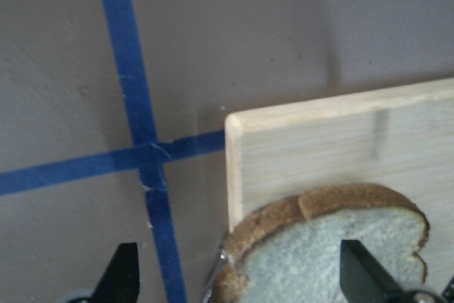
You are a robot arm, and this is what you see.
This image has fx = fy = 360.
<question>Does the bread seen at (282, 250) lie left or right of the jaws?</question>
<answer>right</answer>
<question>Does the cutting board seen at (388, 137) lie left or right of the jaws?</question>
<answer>right</answer>
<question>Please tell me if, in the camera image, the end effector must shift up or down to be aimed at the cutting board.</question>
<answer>up</answer>
